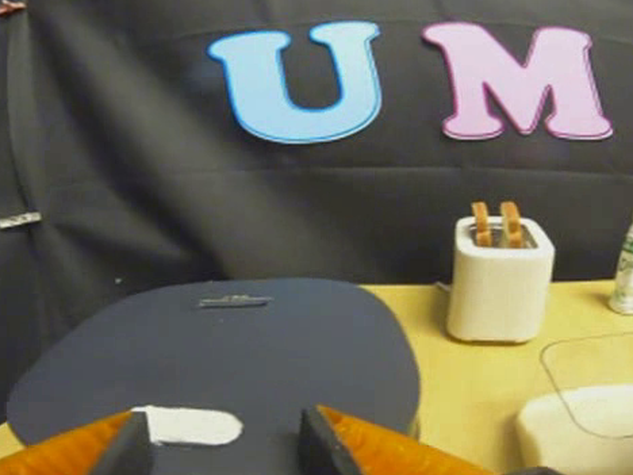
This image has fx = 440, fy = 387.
Pick the nearer of point (x=380, y=467) and point (x=430, y=422).
point (x=380, y=467)

depth from camera for point (x=152, y=72)
Spell it out.
eighty centimetres

Point (x=394, y=35) and point (x=57, y=186): distance? Spell it out.
eighty-four centimetres

